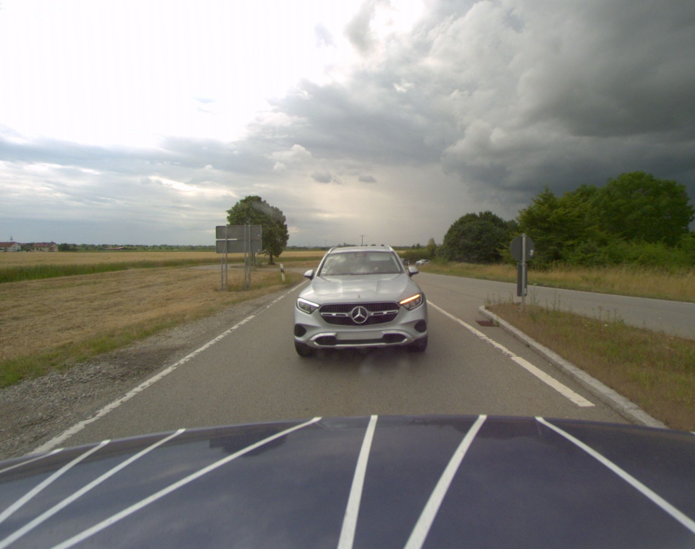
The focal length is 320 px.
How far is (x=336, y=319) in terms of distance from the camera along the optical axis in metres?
3.99

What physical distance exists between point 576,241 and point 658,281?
807 centimetres

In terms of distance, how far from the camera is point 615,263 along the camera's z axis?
63.2 ft

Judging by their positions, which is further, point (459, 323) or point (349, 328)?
point (459, 323)

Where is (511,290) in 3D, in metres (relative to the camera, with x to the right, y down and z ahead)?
(6.98, 0.66, 13.12)

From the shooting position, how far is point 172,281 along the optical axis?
20.6m

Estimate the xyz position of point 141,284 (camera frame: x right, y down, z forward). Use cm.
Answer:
(-1095, 49, 1840)

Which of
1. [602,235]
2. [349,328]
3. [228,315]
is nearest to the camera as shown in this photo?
[349,328]

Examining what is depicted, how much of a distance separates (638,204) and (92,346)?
3111 cm

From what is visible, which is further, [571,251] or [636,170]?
[636,170]

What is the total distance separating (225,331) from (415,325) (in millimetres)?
4958

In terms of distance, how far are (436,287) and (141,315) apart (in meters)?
10.8

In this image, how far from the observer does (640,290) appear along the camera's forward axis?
1236 cm

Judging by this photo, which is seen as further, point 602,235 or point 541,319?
point 602,235

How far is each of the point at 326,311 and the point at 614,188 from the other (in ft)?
105

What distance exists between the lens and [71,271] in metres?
26.0

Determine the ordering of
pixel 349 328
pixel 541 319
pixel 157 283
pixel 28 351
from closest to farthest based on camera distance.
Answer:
1. pixel 349 328
2. pixel 541 319
3. pixel 28 351
4. pixel 157 283

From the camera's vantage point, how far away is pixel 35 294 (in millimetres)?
14689

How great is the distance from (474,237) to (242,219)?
1100 inches

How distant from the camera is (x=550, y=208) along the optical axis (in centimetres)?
2307

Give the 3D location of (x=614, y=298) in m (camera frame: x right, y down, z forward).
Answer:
(9.73, 0.86, 10.90)

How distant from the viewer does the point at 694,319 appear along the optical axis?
690 cm

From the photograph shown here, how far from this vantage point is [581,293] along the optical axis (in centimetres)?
1202
